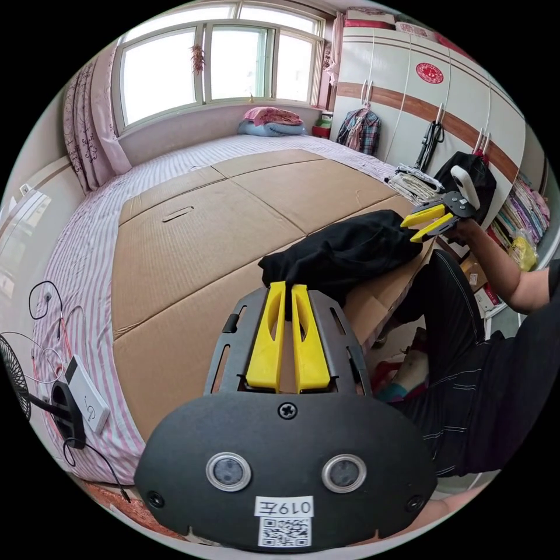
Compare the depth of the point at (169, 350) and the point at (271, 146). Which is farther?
The point at (271, 146).

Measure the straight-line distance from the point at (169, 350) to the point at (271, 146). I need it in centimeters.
Approx. 173.5 cm.

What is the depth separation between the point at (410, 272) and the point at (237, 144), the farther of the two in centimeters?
Approx. 89.0 cm.

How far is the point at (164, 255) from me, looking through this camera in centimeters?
Approx. 41.5 cm.

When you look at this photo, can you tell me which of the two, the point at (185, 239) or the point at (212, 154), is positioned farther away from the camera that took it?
The point at (212, 154).

